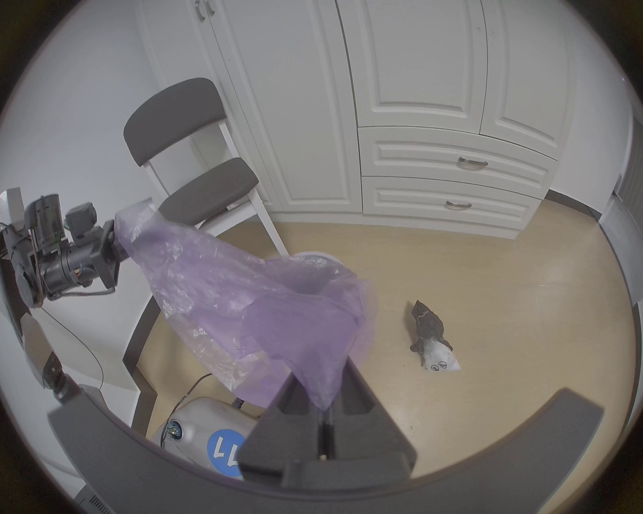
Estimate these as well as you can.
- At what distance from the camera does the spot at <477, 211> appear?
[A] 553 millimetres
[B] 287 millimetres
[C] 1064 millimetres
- [A]
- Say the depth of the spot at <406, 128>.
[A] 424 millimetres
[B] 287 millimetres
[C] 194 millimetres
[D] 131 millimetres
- [A]
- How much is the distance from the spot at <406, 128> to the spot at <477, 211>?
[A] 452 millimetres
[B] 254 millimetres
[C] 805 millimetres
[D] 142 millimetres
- [A]
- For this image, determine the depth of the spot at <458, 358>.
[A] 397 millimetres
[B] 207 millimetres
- [A]
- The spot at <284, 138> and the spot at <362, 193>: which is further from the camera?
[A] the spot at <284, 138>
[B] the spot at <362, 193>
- [B]
